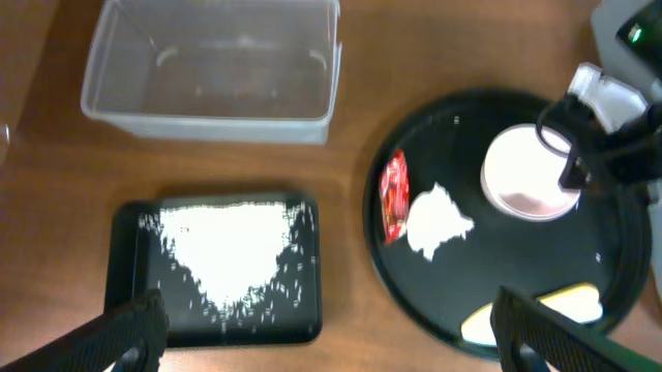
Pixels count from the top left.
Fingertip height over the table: 358mm
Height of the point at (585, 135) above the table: 124mm
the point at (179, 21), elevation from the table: 49mm
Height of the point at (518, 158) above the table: 21mm
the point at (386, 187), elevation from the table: 34mm
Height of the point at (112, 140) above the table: 0mm
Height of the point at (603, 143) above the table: 131mm
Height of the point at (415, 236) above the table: 34mm
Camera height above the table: 458mm
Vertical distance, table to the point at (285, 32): 35mm
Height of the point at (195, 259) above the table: 0mm
